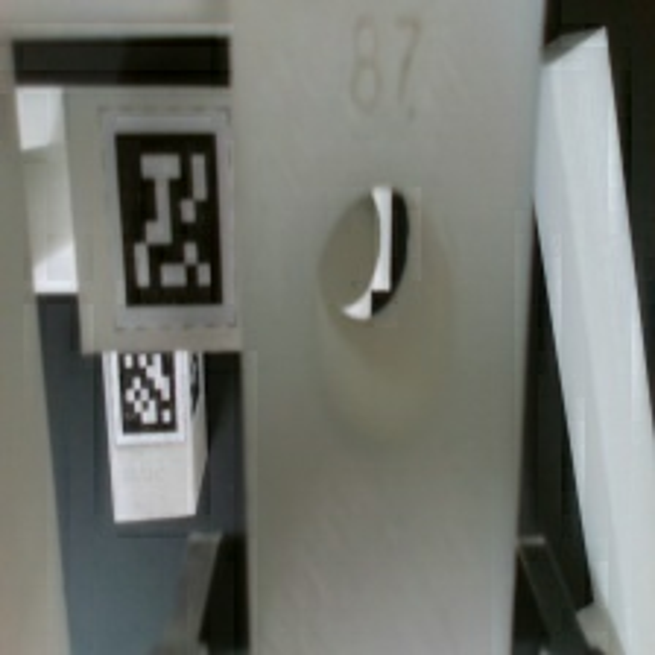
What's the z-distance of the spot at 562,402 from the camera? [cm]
The spot at 562,402 is at a depth of 21.4 centimetres.

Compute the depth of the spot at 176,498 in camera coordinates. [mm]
The estimated depth of the spot at 176,498 from the camera is 181 millimetres.

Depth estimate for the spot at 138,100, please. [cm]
The camera sees the spot at 138,100 at a depth of 9.6 centimetres.

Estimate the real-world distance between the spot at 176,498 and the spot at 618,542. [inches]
The distance separating the spot at 176,498 and the spot at 618,542 is roughly 7.4 inches.

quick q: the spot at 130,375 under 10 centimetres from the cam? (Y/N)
N

